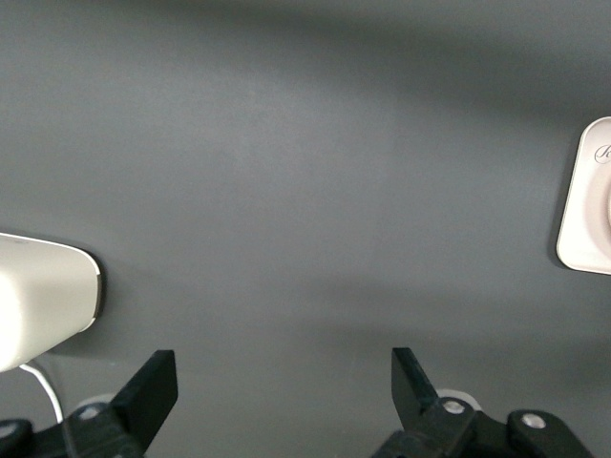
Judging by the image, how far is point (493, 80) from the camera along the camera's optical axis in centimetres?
52.1

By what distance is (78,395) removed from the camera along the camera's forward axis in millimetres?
600

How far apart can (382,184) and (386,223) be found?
58mm

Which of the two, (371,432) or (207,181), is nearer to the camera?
(207,181)

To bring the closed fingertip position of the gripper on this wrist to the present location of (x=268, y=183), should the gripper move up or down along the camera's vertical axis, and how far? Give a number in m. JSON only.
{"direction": "up", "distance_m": 0.135}

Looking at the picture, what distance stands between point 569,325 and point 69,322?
728 millimetres

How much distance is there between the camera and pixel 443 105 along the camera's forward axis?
52.7cm

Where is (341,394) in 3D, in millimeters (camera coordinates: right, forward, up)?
(52, 585, -256)

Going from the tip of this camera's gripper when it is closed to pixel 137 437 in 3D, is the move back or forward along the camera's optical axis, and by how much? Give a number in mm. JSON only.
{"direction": "back", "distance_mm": 46}

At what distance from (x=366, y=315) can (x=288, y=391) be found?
17.5 centimetres

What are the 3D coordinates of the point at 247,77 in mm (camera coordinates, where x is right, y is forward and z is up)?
(-87, 531, 224)

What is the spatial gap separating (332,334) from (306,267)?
4.44 inches

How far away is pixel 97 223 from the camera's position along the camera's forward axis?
0.56 meters

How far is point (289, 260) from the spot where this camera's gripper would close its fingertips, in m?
0.40

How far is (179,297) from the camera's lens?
574 mm

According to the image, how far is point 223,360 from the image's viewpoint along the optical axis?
585mm

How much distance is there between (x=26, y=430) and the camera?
0.10 m

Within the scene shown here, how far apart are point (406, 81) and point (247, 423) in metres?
0.58

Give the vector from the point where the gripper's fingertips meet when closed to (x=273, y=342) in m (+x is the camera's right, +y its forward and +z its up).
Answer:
(-0.044, 0.414, -0.108)

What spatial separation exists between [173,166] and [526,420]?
0.54 metres

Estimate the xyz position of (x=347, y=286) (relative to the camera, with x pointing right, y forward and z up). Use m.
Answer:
(0.060, 0.564, -0.082)

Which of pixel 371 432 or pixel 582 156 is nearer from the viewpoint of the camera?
pixel 582 156

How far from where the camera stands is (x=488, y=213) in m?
0.54

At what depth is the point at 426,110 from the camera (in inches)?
20.80
